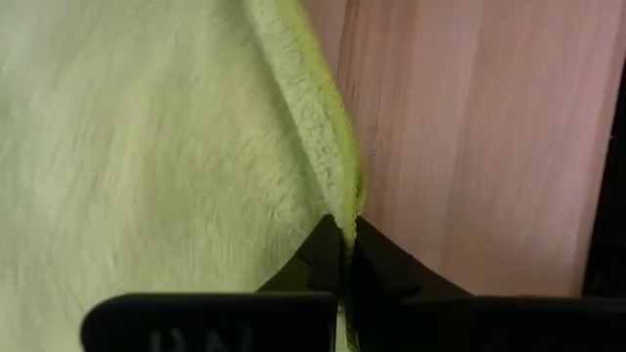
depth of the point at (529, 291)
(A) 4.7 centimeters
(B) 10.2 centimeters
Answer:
(B) 10.2 centimeters
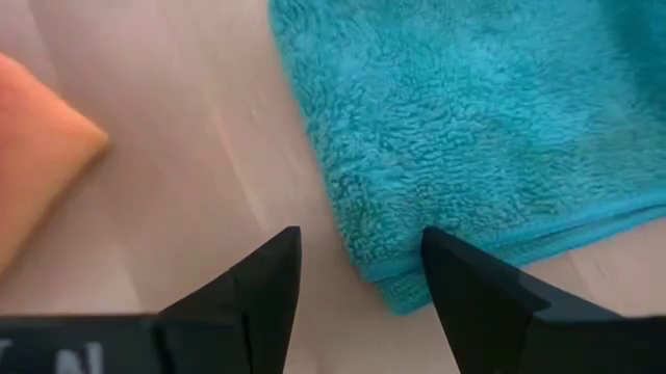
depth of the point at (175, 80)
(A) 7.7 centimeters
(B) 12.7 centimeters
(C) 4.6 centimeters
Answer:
(B) 12.7 centimeters
